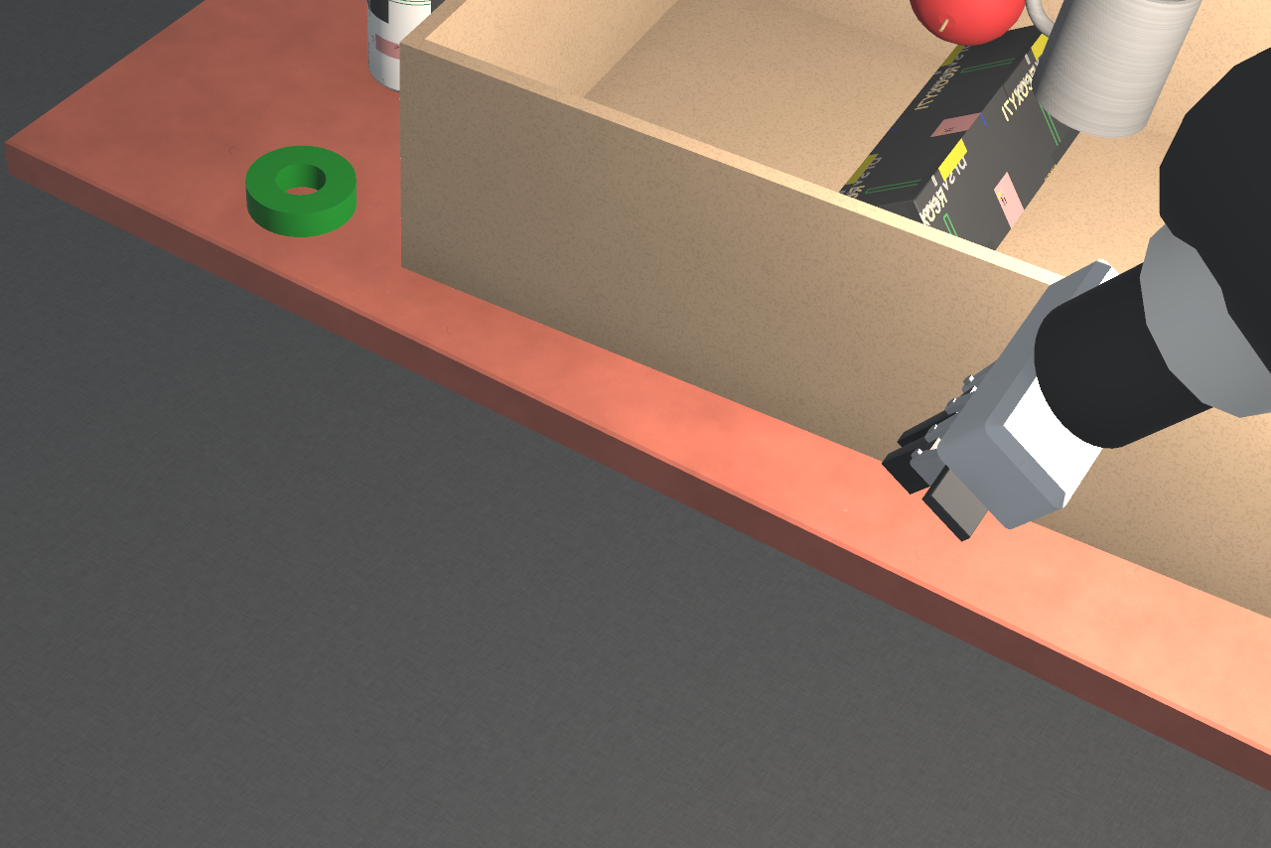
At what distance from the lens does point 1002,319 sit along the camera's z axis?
142.2 cm

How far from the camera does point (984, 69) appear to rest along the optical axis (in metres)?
1.676

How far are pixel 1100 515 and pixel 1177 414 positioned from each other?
516 mm

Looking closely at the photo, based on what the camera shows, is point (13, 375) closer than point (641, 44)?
No

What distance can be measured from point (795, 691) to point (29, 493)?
2.405ft

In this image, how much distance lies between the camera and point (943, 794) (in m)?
2.224

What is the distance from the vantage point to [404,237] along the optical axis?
1.618 metres

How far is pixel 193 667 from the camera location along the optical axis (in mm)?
2281

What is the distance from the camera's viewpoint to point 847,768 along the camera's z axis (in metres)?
2.240

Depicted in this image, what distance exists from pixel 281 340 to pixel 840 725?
0.709 m

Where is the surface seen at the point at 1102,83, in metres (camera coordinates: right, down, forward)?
(0.287, -0.209, 1.610)

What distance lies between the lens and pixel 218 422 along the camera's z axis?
8.223ft

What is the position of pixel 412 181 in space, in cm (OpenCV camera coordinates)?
(-13.5, -14.7, 158.4)

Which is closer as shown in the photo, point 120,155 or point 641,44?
point 120,155

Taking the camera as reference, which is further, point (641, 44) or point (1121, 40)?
point (641, 44)

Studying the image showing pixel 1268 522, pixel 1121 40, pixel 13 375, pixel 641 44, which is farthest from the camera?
pixel 13 375

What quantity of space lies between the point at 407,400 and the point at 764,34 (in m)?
0.812

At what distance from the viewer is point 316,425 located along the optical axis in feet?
8.237

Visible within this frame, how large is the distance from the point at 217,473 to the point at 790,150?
900 millimetres

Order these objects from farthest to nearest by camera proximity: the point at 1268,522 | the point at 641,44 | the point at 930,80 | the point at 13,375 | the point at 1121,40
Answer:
1. the point at 13,375
2. the point at 641,44
3. the point at 930,80
4. the point at 1121,40
5. the point at 1268,522

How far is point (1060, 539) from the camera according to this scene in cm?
149.3

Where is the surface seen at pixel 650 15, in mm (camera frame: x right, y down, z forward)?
(11, -285, 1826)

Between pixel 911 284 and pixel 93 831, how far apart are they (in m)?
1.012
